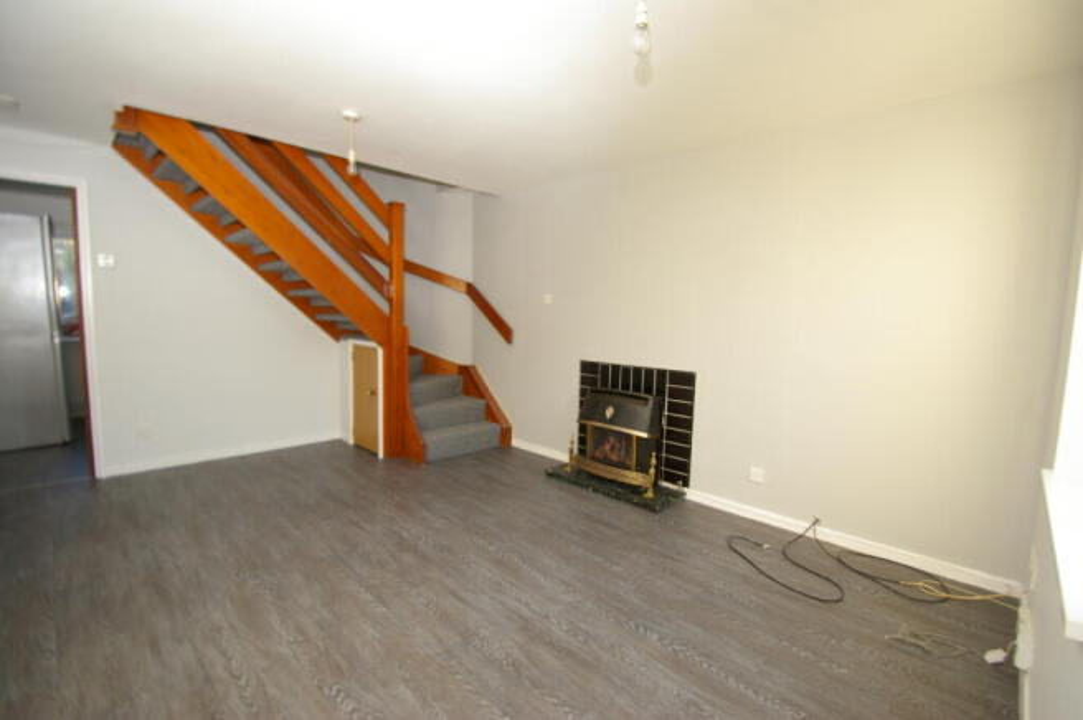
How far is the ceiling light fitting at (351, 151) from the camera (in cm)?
251.9
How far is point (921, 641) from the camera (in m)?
1.66
